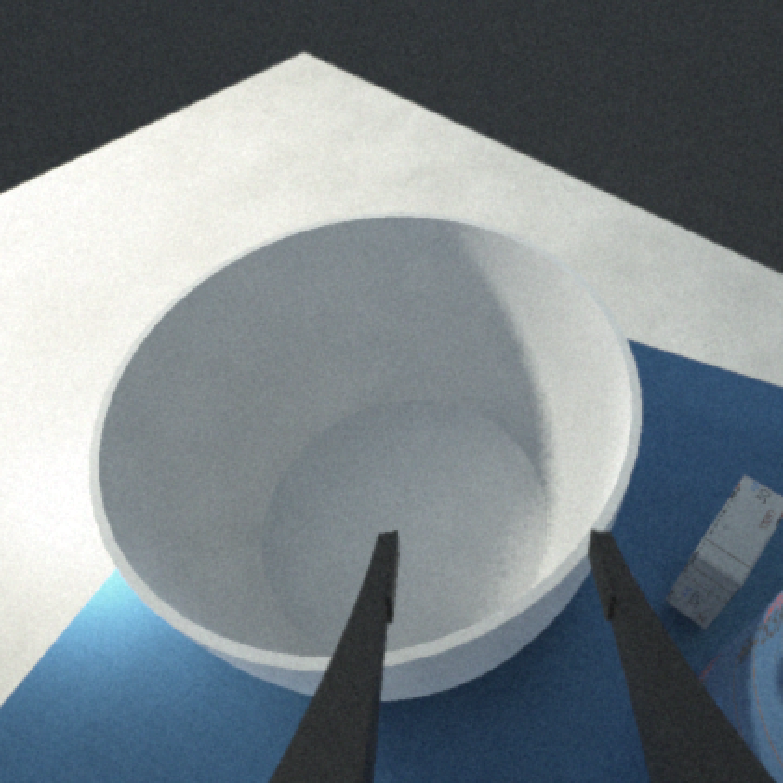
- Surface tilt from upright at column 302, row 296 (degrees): 5°
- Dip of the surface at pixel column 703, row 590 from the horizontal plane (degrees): 90°
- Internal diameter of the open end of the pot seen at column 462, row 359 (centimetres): 16.8 centimeters
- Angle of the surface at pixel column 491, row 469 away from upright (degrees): 90°
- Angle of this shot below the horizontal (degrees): 53°
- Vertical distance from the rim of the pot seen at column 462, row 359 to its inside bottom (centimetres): 10.1 centimeters
